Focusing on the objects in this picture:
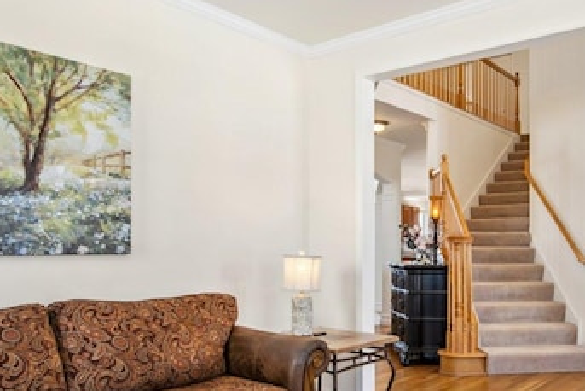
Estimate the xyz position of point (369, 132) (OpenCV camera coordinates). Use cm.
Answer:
(60, -47, 415)

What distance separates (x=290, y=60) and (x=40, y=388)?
294 cm

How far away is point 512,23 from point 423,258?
3.43 m

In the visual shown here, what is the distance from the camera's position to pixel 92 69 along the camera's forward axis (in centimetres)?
333

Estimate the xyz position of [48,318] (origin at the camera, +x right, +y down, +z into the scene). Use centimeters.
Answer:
(-114, 60, 274)

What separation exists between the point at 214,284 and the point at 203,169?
30.4 inches

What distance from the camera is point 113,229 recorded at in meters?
3.29

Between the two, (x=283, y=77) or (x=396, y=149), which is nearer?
(x=283, y=77)

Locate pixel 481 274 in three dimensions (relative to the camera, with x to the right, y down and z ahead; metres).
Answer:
(2.22, 0.91, 6.01)

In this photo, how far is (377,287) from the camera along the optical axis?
959cm

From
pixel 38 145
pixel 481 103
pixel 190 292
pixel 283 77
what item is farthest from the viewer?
pixel 481 103

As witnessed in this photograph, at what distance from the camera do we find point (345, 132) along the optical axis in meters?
4.18

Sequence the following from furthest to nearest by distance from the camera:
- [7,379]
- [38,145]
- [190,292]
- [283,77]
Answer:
1. [283,77]
2. [190,292]
3. [38,145]
4. [7,379]

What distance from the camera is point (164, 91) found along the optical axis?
365 centimetres

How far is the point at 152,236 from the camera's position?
3491 millimetres

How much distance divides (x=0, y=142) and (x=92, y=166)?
17.8 inches

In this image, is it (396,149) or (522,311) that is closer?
(522,311)

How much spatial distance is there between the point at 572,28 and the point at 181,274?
2.81m

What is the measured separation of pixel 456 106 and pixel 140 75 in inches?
200

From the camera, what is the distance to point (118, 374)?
2699 mm

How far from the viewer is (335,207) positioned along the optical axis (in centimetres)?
419

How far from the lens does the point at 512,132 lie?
28.7ft

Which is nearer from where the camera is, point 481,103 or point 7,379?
point 7,379
